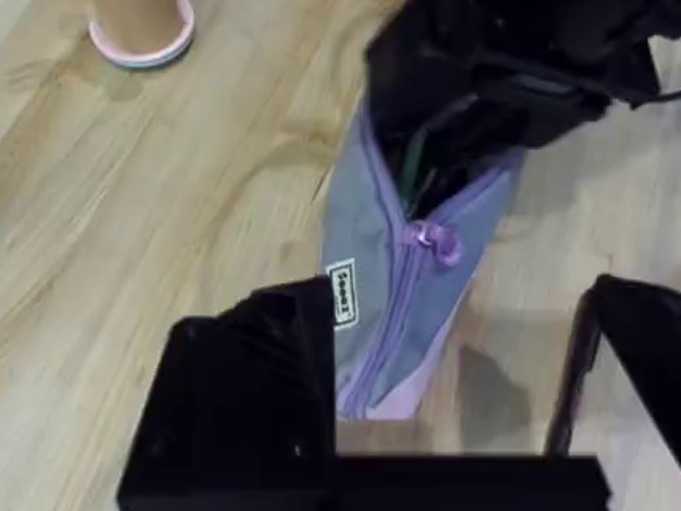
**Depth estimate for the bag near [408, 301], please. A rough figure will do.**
30 centimetres

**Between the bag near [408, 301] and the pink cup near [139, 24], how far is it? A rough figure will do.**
28 centimetres

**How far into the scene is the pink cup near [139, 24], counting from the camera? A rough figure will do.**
41 centimetres

